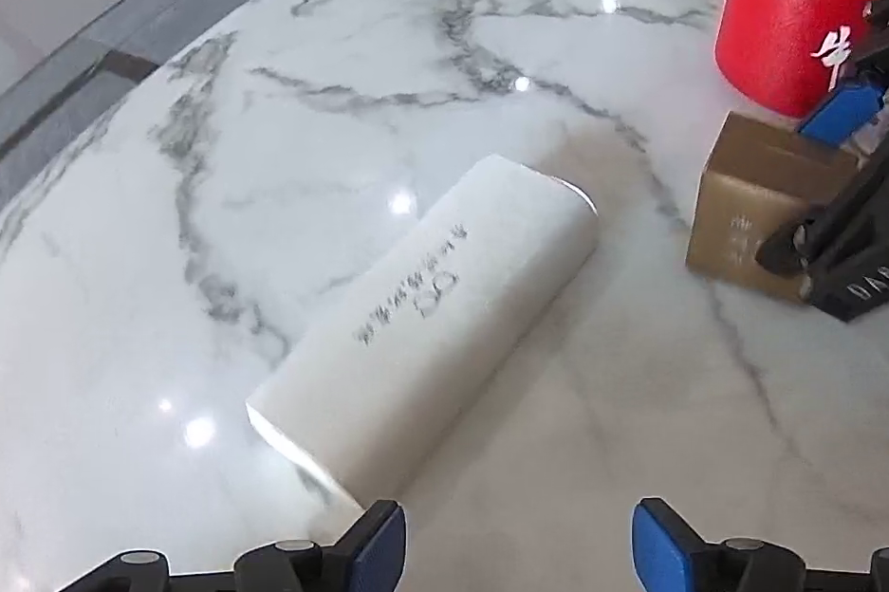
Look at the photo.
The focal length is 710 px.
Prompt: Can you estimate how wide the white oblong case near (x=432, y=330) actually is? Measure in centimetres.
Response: Maybe 6.1 cm.

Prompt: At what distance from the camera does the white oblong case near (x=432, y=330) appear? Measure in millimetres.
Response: I'd say 248 mm.

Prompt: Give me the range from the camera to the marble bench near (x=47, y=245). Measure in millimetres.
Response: Roughly 332 mm from the viewpoint.

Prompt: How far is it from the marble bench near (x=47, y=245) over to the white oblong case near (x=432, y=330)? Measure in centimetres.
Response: Somewhere around 25.6 cm.

